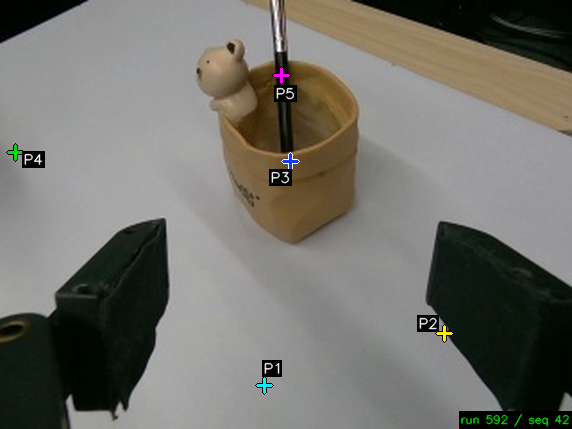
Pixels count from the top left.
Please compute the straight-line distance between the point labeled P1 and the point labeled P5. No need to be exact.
My estimate is 16 cm.
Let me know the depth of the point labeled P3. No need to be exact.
The point labeled P3 sits about 18 cm away.
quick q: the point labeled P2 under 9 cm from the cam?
No.
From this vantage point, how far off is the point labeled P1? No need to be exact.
Its depth is about 19 cm.
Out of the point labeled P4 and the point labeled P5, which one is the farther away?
I think the point labeled P4.
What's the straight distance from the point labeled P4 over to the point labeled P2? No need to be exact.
Just about 36 cm.
